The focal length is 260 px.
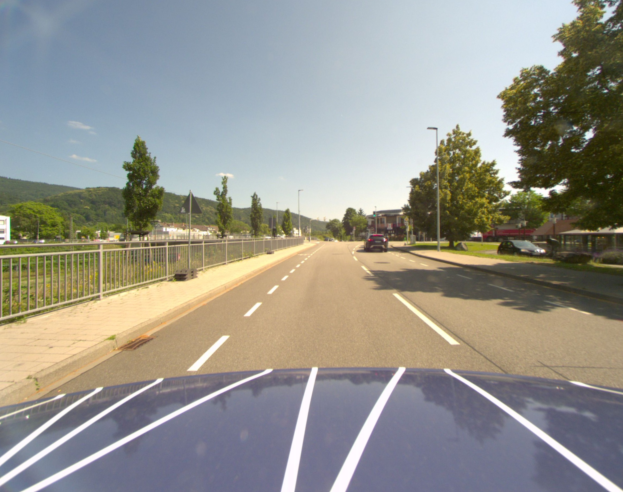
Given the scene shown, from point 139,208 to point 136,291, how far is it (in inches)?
127

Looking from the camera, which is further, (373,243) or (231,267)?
(373,243)

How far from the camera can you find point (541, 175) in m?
9.31

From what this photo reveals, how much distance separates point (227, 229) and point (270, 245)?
6521mm

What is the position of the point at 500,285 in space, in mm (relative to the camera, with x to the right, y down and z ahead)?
(6073, 1268, 8241)

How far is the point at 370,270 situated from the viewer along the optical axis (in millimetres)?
11465

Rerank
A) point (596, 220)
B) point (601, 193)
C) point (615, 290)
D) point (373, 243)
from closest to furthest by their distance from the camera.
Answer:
point (615, 290), point (601, 193), point (596, 220), point (373, 243)

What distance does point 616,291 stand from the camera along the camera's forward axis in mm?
6629

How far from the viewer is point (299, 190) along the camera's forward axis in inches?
1685

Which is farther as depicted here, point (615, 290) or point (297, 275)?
point (297, 275)

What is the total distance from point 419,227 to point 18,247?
95.5 meters

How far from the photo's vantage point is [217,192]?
1651 cm

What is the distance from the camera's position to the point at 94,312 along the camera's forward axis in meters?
5.46

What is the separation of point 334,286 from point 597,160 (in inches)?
413

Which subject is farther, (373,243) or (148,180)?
(373,243)

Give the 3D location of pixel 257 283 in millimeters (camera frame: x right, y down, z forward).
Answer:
(-1989, 1354, 9469)

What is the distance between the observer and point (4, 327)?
14.1ft

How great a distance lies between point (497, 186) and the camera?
87.8ft

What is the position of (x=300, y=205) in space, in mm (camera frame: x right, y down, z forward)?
(-1922, -6899, 43132)

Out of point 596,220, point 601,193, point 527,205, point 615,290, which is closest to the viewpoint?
point 615,290

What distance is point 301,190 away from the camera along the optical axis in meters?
42.8

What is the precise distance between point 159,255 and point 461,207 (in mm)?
23914

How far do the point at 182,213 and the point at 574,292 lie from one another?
1171 centimetres
